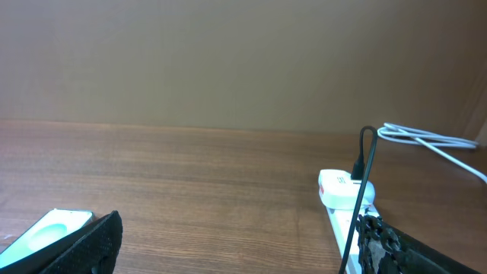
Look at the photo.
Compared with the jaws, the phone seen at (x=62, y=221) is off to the left.
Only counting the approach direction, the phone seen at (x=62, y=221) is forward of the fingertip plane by 180mm.
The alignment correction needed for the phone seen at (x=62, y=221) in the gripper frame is 244mm to the left and 171mm down.
